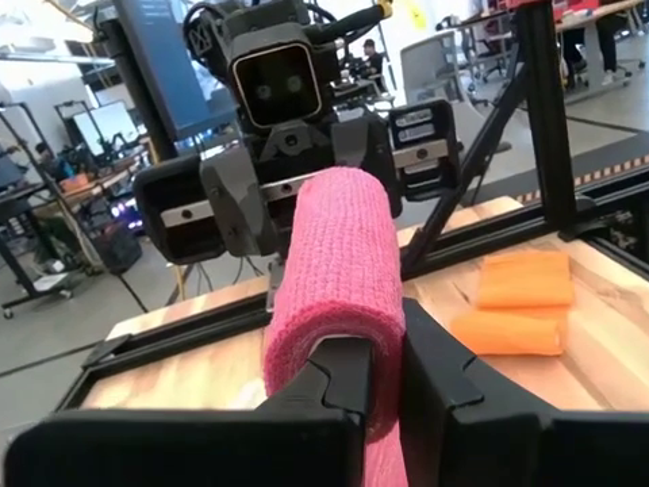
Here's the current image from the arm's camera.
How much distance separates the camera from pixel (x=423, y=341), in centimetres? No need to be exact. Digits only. 8
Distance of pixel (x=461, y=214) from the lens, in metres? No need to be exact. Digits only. 0.77
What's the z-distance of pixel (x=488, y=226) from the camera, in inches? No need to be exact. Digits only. 26
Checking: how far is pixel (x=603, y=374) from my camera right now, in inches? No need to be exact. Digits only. 15
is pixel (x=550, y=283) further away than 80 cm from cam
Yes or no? no
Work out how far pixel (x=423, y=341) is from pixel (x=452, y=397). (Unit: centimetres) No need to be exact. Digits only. 2
